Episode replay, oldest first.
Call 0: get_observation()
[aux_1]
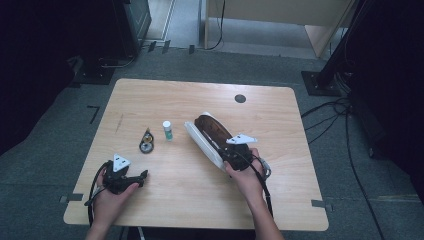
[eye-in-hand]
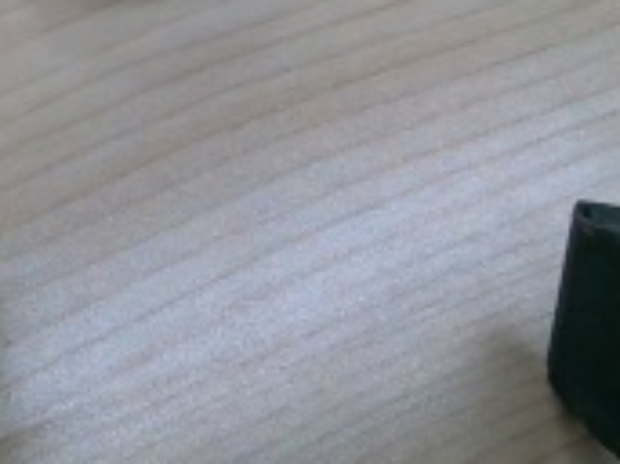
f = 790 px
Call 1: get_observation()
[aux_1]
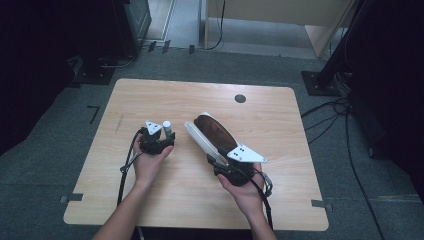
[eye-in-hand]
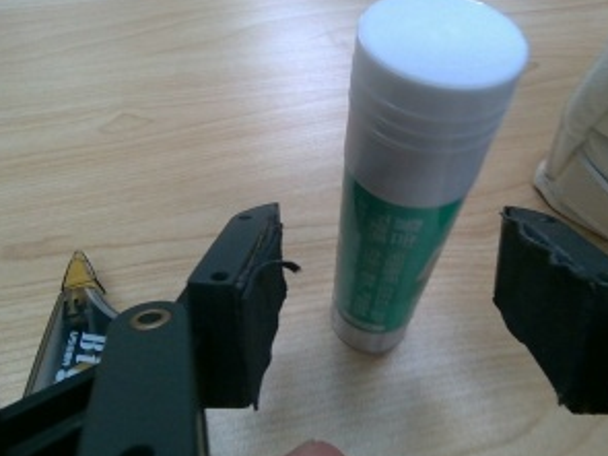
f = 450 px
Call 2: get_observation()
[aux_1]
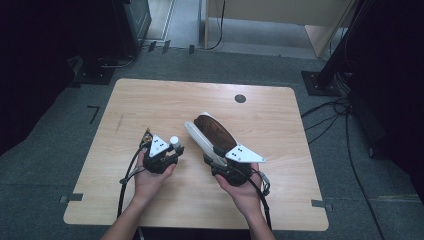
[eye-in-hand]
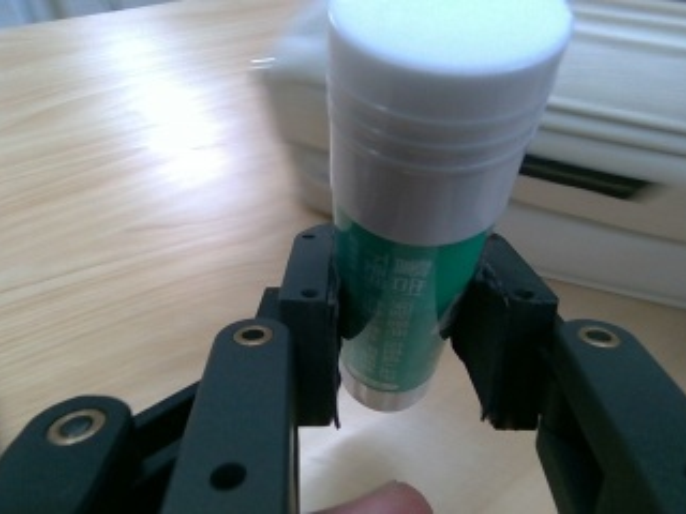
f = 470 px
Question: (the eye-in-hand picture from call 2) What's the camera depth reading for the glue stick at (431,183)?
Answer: 60 mm

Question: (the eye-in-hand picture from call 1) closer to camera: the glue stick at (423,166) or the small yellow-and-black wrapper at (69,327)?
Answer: the glue stick

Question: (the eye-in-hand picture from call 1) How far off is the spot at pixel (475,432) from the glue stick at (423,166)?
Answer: 89 mm

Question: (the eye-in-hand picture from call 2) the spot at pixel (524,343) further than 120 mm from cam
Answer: no

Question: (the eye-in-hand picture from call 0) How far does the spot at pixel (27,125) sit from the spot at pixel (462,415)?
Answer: 74 mm

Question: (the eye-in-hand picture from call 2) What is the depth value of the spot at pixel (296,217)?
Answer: 223 mm

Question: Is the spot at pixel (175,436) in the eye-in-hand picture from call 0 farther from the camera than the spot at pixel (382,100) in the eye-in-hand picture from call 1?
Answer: yes

